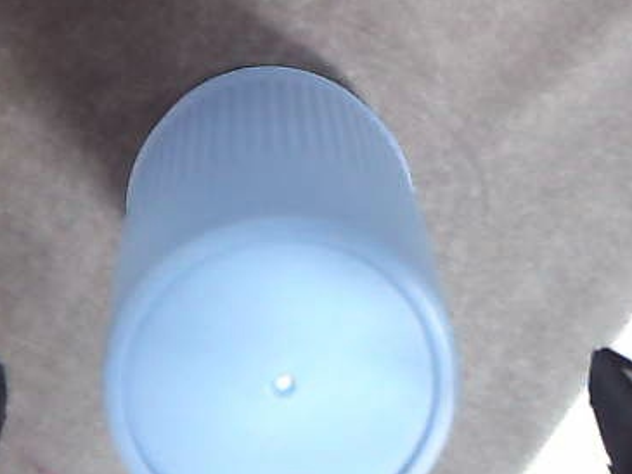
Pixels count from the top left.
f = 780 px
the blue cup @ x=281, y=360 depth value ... 12.3 centimeters
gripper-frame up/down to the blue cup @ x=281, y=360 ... 0.2 centimeters up
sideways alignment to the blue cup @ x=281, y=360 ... 0.4 centimeters left
